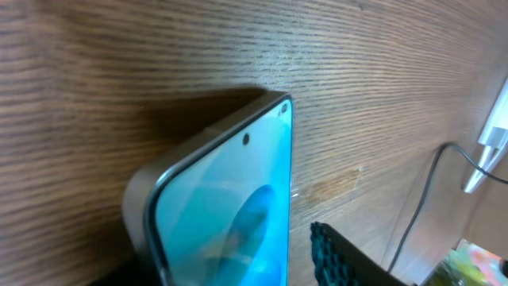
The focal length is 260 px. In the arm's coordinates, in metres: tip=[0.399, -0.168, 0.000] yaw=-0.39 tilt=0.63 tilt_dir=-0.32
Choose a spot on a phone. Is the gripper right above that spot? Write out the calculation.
Phone: pixel (207, 198)
Going straight down, the gripper lands at: (251, 234)
Error right in the picture ≈ -0.021 m
Error up in the picture ≈ 0.031 m
Picture right, in the arm's axes = (cos(yaw), sin(yaw)) = (cos(-0.39), sin(-0.39)) = (0.925, -0.380)
Picture up, in the arm's axes = (-sin(yaw), cos(yaw)) = (0.380, 0.925)
Move = error right * picture right + error up * picture up = -0.021 * (0.925, -0.380) + 0.031 * (0.380, 0.925) = (-0.008, 0.037) m
New position = tip + move = (0.399, -0.168) + (-0.008, 0.037) = (0.391, -0.131) m
Length of the move = sqrt((-0.008)^2 + 0.037^2) = 0.038 m
Lined up (within 0.02 m)? 0.038 >= 0.02, so no
